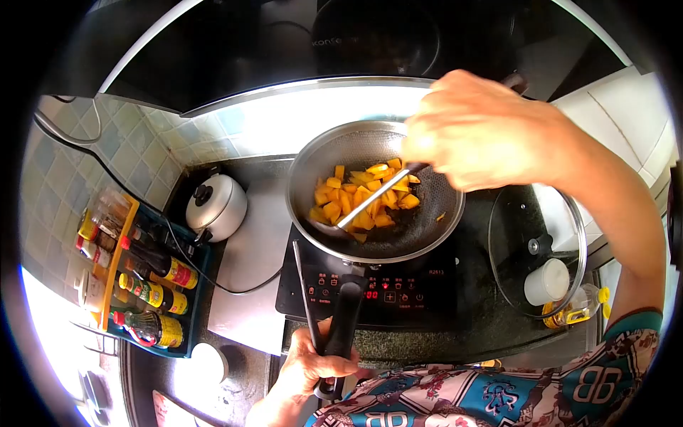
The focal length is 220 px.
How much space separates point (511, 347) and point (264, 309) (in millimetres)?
653

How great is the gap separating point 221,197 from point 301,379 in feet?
1.770

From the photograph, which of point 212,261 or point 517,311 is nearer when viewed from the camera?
point 517,311

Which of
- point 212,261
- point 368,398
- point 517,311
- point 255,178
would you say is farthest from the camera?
point 255,178

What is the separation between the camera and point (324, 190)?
43.2 centimetres

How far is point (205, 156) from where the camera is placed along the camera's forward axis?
2.113 feet

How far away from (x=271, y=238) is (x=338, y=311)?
428 mm

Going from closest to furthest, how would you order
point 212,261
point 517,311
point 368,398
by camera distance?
point 368,398 < point 517,311 < point 212,261

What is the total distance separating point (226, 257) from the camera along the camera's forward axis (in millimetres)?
566

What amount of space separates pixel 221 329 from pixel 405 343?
0.487 m

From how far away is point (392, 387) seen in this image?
23.9cm

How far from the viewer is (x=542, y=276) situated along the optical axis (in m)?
0.365

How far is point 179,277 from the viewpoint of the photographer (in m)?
0.450

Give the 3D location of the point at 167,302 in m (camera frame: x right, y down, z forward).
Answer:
(-0.510, 0.241, 0.402)

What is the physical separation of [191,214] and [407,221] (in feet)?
1.991

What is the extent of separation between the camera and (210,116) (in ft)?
1.625

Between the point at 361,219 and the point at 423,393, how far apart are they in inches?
11.81

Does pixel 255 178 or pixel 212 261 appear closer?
pixel 212 261

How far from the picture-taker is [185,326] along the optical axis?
440mm

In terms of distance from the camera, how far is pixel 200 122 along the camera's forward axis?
50.8cm

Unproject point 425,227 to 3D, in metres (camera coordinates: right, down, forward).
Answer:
(0.132, 0.021, 0.381)

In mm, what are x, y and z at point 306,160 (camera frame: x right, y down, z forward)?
(-90, -108, 410)
